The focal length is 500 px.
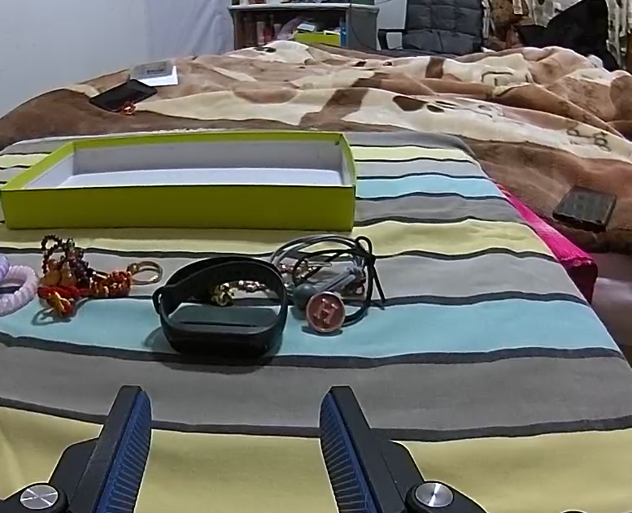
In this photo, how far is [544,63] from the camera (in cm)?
132.8

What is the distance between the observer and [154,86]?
110.0cm

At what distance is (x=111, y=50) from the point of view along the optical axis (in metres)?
1.92

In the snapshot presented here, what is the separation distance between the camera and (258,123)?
0.88 m

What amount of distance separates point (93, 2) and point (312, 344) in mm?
2065

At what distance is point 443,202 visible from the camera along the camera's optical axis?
39.8 centimetres

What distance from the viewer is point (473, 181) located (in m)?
0.45

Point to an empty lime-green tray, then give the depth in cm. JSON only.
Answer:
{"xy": [179, 207], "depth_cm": 34.2}

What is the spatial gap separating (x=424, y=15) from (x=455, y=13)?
179 mm

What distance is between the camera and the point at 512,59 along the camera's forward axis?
1.40 meters

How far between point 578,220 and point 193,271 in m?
0.52

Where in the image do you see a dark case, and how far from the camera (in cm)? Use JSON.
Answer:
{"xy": [583, 207], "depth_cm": 61.3}

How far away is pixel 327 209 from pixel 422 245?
0.227 feet

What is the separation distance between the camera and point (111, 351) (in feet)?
0.74

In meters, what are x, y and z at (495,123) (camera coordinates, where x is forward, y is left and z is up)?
(0.881, -0.345, 0.247)

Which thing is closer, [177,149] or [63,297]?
[63,297]

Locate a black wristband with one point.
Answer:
[224,317]

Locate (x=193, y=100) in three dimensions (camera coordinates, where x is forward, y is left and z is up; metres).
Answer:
(1.011, 0.252, 0.336)

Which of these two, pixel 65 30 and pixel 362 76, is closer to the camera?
pixel 362 76

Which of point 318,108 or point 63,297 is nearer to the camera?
point 63,297
